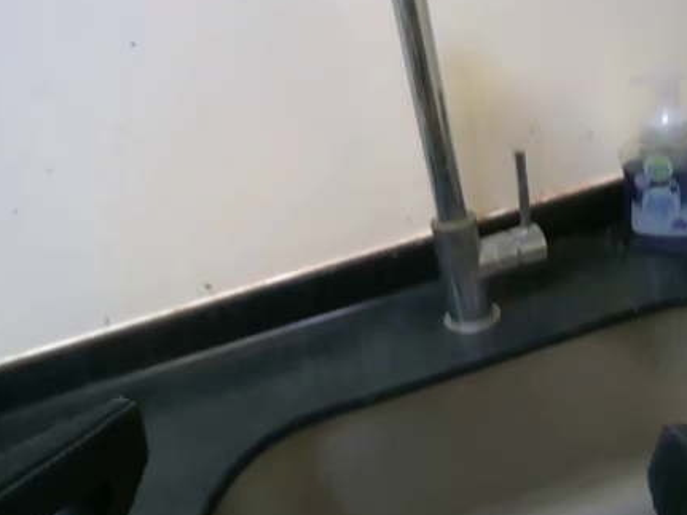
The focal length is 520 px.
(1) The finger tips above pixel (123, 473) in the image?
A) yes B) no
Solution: A) yes
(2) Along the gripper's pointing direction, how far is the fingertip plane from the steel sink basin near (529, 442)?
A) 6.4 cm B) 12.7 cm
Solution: B) 12.7 cm
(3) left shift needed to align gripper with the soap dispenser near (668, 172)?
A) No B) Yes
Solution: A) No
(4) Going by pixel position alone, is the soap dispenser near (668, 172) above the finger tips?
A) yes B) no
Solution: A) yes
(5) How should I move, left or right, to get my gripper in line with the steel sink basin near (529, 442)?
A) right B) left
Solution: A) right
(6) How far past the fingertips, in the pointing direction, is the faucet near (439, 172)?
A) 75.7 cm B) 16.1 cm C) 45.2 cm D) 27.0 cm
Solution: D) 27.0 cm
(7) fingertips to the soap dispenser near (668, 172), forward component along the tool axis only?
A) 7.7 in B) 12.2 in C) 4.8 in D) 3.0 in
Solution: B) 12.2 in
